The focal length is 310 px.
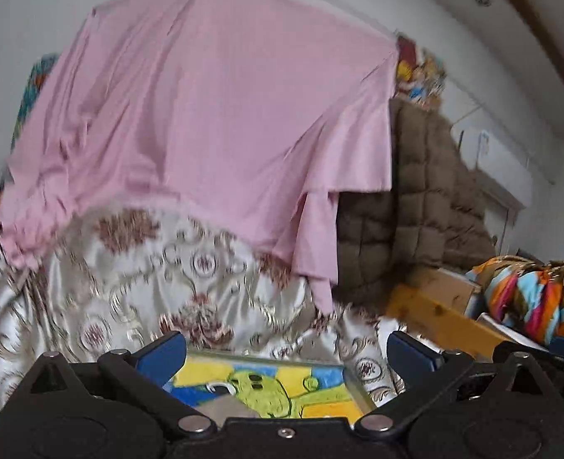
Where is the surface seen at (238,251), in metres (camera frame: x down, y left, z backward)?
(0.052, 0.107, -0.752)

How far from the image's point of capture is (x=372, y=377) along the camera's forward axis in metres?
0.534

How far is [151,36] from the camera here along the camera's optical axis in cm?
89.5

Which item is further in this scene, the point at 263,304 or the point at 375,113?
the point at 375,113

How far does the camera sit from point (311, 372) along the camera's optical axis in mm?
571

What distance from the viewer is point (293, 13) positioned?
3.500ft

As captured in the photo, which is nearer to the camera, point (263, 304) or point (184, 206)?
point (263, 304)

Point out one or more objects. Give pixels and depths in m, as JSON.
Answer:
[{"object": "grey-beige drawstring pouch", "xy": [223, 407], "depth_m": 0.411}, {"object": "shallow tray", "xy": [355, 388], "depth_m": 0.529}]

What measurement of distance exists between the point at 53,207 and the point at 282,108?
83.8cm

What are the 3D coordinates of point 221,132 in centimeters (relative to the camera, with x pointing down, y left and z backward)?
(-33.8, 20.7, -102.9)

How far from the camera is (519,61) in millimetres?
1507

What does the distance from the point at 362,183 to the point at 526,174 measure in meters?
1.654

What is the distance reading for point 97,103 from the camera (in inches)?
34.11

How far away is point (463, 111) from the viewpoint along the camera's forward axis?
153.2 cm

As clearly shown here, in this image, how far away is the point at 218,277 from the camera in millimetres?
658

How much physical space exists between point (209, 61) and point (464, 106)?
146.1cm

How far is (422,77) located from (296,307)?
53.04 inches
